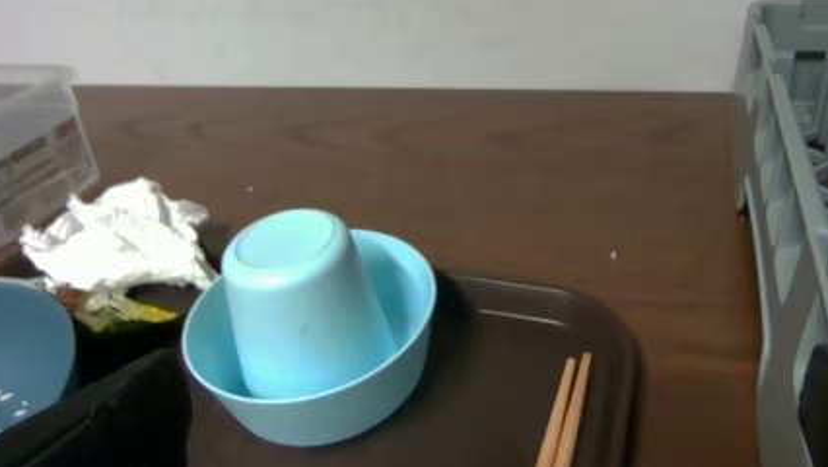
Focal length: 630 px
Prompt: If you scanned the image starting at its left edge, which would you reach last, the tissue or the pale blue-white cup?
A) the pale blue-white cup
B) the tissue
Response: A) the pale blue-white cup

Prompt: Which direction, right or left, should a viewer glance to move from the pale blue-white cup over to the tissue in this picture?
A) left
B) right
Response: A) left

